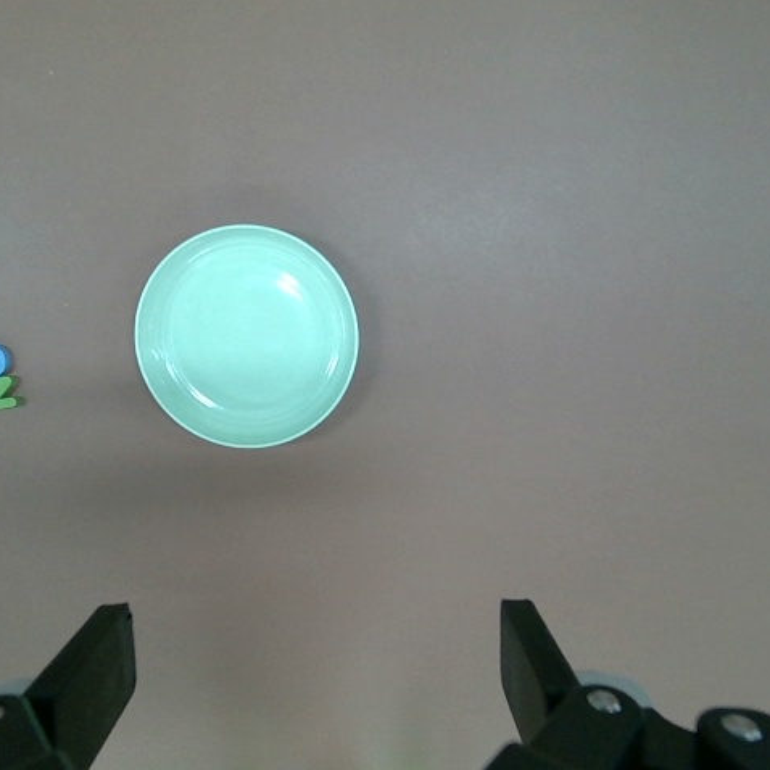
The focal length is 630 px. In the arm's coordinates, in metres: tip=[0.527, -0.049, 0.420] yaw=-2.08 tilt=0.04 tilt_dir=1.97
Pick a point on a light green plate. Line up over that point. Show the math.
Light green plate: at (245, 314)
Spot straight below the gripper: (352, 384)
Gap right in the picture: about -0.097 m
Gap up in the picture: about 0.065 m
Picture right, in the arm's axes = (cos(yaw), sin(yaw)) = (cos(-2.08), sin(-2.08)) = (-0.487, -0.873)
Picture up, in the arm's axes = (-sin(yaw), cos(yaw)) = (0.873, -0.487)
Move = gap right * picture right + gap up * picture up = -0.097 * (-0.487, -0.873) + 0.065 * (0.873, -0.487) = (0.104, 0.053) m
Goal = tip + move = (0.527, -0.049) + (0.104, 0.053) = (0.631, 0.004) m
Length of the move = sqrt(0.104^2 + 0.053^2) = 0.117 m
Lined up already (within 0.02 m)? 0.117 >= 0.02, so no
